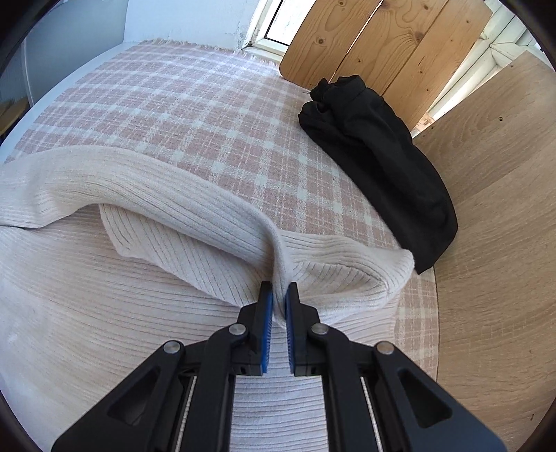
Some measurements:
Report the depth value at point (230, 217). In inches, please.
Approximately 4.9 in.
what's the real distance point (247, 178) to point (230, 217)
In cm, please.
Approximately 6.9 cm.
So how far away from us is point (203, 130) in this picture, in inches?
Approximately 7.5 in.
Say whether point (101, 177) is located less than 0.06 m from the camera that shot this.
No.
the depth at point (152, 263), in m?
Approximately 0.129 m.
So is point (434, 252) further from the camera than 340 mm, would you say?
No.
